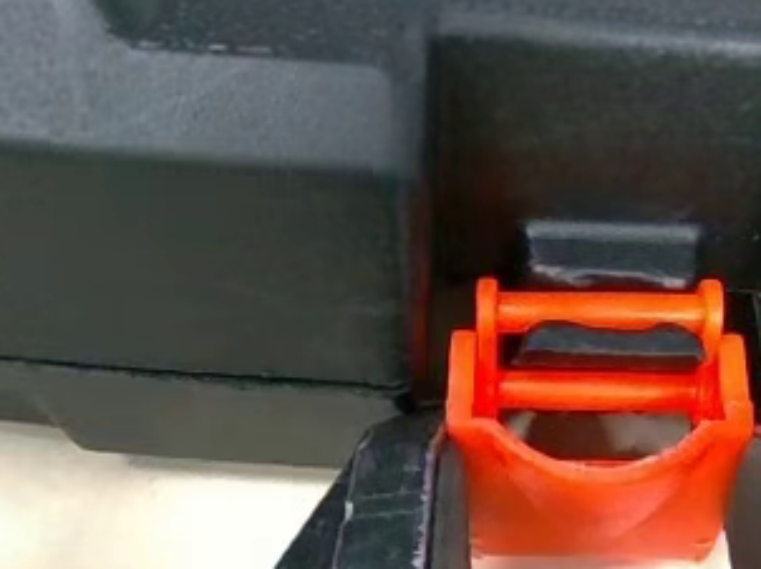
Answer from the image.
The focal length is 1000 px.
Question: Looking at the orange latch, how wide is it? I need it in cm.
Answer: The orange latch: about 3cm.

